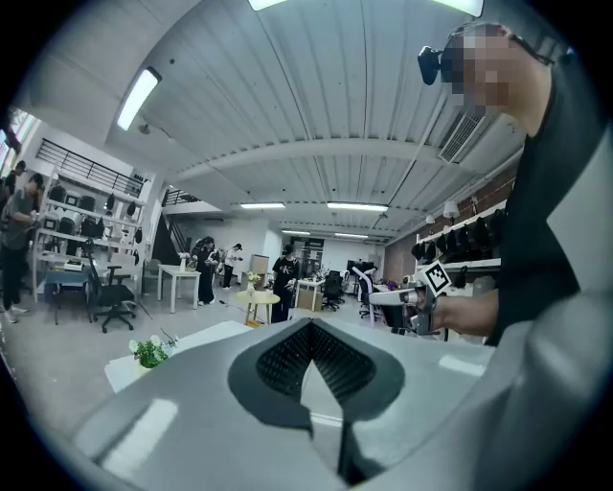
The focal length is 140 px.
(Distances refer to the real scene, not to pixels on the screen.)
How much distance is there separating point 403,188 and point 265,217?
405.4 cm

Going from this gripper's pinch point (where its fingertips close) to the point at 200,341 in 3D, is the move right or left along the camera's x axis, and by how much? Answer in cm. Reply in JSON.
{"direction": "left", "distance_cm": 56.6}

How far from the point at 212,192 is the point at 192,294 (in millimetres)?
2847

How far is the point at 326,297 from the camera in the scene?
160.79 inches

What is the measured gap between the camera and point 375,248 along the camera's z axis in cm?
460.7

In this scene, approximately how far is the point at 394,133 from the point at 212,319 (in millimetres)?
3895

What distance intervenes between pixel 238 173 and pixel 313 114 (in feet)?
6.558

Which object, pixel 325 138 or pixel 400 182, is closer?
pixel 325 138

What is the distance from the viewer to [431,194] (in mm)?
2267

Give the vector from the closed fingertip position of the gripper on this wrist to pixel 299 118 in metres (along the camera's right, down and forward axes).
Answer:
(-0.112, -1.582, 1.266)

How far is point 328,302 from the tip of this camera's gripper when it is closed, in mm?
4269

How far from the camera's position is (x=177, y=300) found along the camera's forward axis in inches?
93.17

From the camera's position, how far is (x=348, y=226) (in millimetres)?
4658

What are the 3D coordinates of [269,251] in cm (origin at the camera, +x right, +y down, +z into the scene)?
(-131.8, 13.9, 485.9)

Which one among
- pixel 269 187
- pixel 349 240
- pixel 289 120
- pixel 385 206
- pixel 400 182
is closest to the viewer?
pixel 289 120

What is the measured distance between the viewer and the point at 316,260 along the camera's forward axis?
466.9 cm

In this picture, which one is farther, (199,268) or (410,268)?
(410,268)

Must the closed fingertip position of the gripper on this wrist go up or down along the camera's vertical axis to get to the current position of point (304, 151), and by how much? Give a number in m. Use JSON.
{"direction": "up", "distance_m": 1.344}

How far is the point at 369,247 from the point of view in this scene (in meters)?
4.609

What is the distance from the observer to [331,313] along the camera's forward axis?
364.2cm

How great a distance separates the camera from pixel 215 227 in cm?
495.0

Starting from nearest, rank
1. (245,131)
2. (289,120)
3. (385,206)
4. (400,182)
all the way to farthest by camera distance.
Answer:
(289,120) < (245,131) < (400,182) < (385,206)

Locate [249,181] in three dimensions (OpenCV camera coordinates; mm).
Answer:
(-1321, -1490, 2973)

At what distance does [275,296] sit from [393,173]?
266.8cm

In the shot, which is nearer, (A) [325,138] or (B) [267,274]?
(A) [325,138]

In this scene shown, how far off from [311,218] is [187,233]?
17.083 ft

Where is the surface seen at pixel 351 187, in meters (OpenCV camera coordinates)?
(0.886, -1.218, 2.738)
